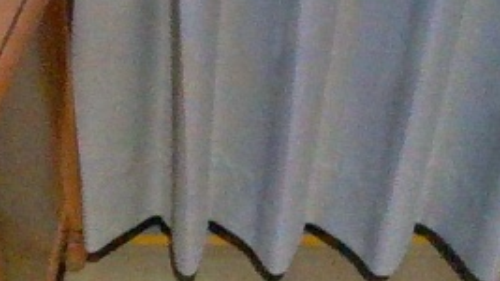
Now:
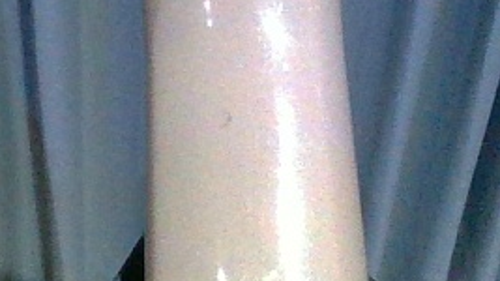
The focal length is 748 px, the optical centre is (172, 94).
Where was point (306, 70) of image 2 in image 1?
moved
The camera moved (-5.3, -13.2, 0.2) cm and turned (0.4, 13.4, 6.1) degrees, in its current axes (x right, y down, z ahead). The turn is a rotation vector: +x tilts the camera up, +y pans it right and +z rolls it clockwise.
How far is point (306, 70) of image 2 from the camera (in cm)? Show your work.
Match in image 1: it moved, so can't triangulate
Depth by eye ~ 7.9 cm
